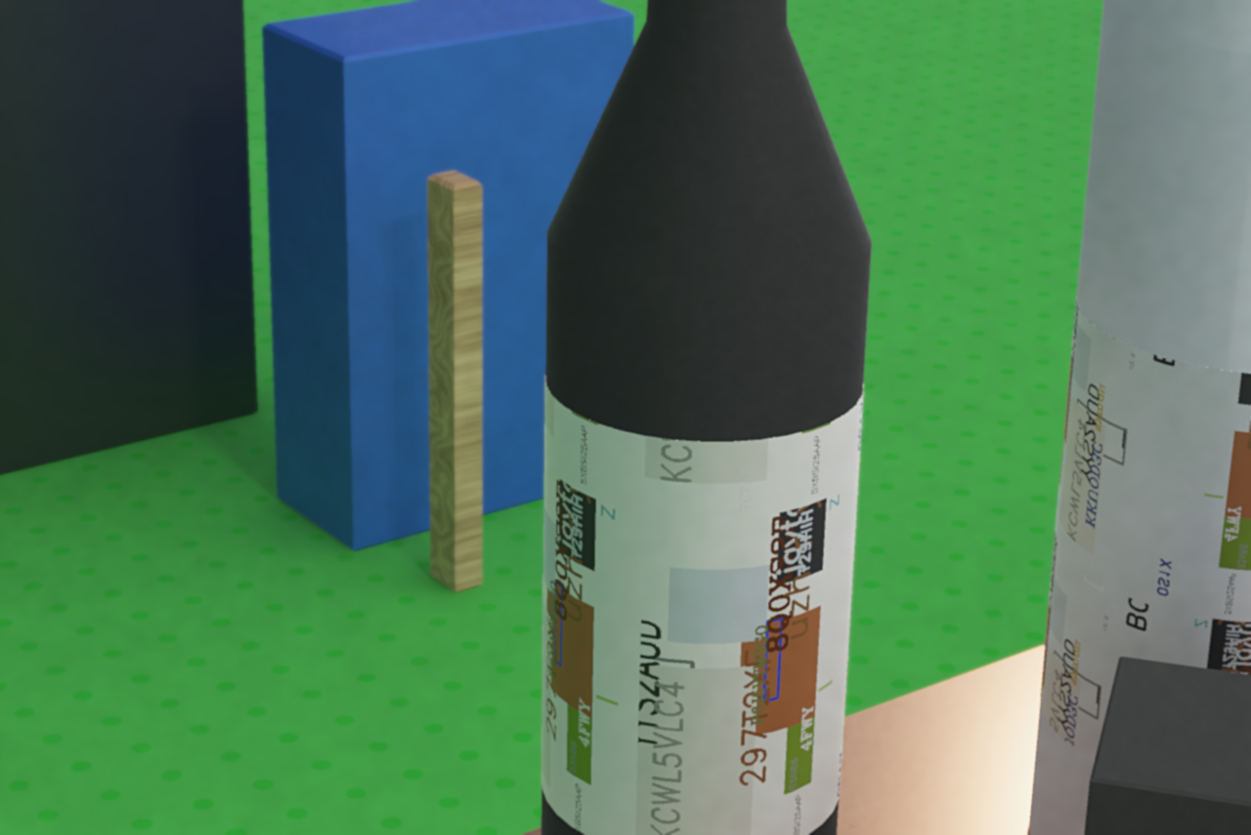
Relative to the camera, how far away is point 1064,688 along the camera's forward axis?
27.66 inches

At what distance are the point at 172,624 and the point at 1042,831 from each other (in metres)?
1.796

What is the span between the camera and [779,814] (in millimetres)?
651

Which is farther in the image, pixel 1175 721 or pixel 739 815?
pixel 739 815

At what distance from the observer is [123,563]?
8.382 ft

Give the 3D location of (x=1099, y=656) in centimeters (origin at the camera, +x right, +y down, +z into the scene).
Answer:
(12.1, 6.1, 68.7)

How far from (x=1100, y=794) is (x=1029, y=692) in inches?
9.15

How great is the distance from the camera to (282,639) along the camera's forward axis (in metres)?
2.418

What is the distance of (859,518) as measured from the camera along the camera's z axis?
2.683 metres

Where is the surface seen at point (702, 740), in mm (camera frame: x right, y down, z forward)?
(18, 77, 636)

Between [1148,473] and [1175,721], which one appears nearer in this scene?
[1175,721]

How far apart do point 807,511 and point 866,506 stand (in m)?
2.098

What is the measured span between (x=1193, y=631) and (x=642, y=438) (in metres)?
0.157

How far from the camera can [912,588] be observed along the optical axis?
8.338 feet

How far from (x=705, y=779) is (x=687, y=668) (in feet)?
0.099

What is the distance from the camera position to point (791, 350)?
603mm

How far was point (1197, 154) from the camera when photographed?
626 millimetres

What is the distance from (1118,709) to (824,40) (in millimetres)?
3857

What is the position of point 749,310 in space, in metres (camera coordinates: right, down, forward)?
(0.027, -0.024, 0.595)

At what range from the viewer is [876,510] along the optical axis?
2.701m
